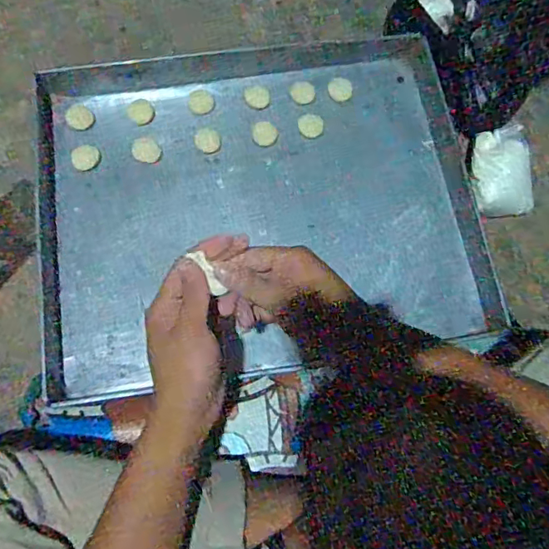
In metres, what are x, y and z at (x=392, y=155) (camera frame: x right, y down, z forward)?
(0.156, -0.157, 0.699)

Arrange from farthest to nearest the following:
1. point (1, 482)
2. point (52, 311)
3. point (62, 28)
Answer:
1. point (62, 28)
2. point (52, 311)
3. point (1, 482)

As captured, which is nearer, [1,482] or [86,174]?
[1,482]

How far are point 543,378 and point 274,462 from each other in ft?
0.947

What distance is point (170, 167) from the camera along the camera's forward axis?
26.79 inches

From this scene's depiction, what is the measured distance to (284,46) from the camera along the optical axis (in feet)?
2.405

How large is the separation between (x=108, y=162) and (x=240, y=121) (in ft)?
0.588

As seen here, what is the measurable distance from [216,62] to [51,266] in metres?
0.349

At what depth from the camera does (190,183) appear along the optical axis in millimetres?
677

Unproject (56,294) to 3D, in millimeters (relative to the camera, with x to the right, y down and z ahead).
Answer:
(-250, 23, 603)

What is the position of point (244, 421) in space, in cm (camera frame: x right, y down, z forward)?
(-3.4, 16.5, 58.9)

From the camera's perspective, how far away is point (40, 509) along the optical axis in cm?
42.8

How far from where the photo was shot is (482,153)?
2.225 ft

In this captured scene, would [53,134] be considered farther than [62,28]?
No

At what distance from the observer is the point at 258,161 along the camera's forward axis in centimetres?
68.8

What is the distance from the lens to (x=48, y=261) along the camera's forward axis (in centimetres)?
61.0

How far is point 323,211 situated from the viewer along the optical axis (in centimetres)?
67.6

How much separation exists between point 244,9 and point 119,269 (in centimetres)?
42.2

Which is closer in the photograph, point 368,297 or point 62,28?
point 368,297

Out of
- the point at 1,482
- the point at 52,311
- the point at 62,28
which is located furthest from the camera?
the point at 62,28

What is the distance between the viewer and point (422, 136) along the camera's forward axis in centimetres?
69.5

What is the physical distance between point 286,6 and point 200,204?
0.344 m

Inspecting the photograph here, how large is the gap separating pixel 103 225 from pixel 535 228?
1.796ft
